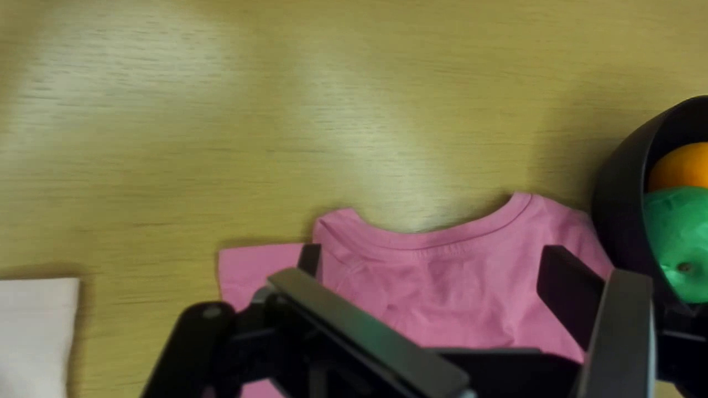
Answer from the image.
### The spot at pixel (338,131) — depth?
27.9 centimeters

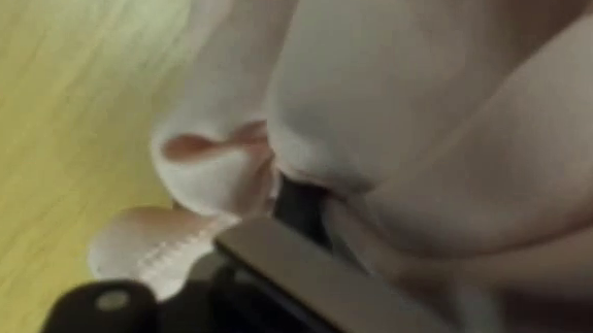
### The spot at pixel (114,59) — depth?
18.5 centimeters

